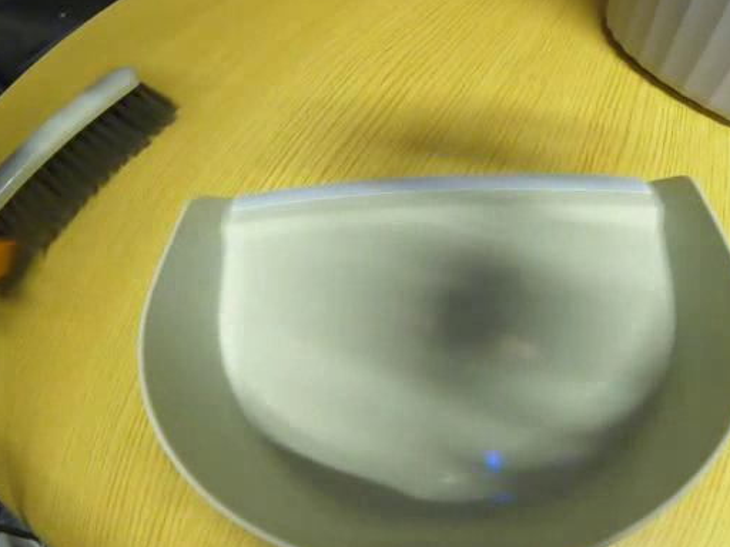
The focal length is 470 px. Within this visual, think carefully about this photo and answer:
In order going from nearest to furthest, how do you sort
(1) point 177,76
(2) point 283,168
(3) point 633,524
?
(3) point 633,524, (2) point 283,168, (1) point 177,76

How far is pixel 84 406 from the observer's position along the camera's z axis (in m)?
0.165

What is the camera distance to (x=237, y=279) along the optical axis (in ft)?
0.585

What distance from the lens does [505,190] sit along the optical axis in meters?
0.157

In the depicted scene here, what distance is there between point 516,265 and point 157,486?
16.5 cm

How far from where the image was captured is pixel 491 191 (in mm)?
159

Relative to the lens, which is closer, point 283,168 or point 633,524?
point 633,524

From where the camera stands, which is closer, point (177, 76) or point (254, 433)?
point (254, 433)

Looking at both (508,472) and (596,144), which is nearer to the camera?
(508,472)

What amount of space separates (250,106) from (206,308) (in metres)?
0.130

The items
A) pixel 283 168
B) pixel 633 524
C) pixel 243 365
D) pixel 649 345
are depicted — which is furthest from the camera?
pixel 283 168

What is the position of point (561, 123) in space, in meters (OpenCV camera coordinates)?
(0.086, -0.082, 0.187)

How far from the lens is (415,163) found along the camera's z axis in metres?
0.188

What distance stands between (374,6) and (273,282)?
230 millimetres

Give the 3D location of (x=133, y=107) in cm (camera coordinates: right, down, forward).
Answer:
(-14.0, -11.4, 22.9)

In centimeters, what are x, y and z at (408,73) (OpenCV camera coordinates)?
(1.7, -11.9, 21.7)

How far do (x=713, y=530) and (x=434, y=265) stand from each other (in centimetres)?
15.3

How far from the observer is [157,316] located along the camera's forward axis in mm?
150

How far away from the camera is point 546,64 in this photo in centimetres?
20.9

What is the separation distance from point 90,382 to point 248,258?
95 mm

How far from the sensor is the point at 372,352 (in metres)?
0.157

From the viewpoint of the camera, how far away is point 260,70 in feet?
0.796

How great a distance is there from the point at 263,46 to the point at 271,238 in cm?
17.3
